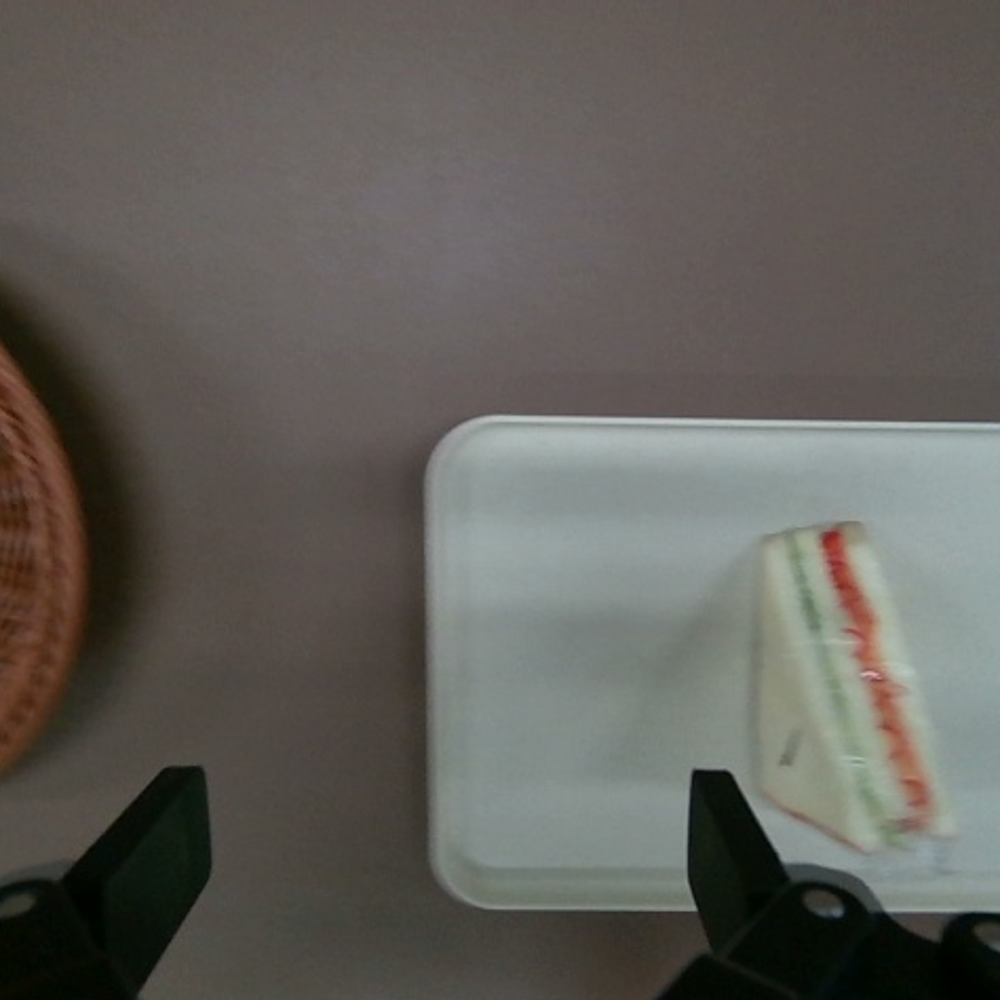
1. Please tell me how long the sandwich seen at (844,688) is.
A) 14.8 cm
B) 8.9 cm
A)
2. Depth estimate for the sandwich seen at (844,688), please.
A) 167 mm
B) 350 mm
B)
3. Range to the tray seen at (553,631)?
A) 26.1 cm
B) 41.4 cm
B)
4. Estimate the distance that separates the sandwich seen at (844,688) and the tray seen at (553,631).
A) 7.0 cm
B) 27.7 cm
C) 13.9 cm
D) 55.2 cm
C)
